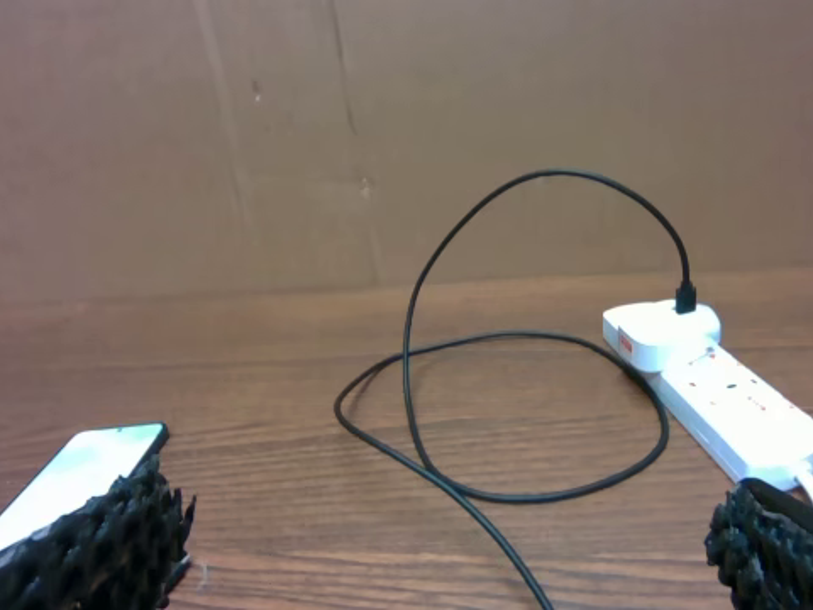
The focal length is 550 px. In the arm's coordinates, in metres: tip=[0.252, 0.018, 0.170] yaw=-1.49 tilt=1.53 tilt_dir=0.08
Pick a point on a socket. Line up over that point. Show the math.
Socket: pixel (722, 393)
Where the gripper would land: below the picture
Offset right in the picture ≈ 0.155 m
Offset up in the picture ≈ 0.227 m
Picture right, in the arm's axes = (cos(yaw), sin(yaw)) = (cos(-1.49), sin(-1.49)) = (0.081, -0.997)
Picture up, in the arm's axes = (-sin(yaw), cos(yaw)) = (0.997, 0.081)
Move = offset right × picture right + offset up × picture up = 0.155 × (0.081, -0.997) + 0.227 × (0.997, 0.081) = (0.239, -0.136) m
Goal = tip + move = (0.252, 0.018) + (0.239, -0.136) = (0.491, -0.118) m
Length of the move = √(0.239² + (-0.136)²) = 0.275 m
Lined up before moving (within 0.02 m)? 0.275 ≥ 0.02, so no
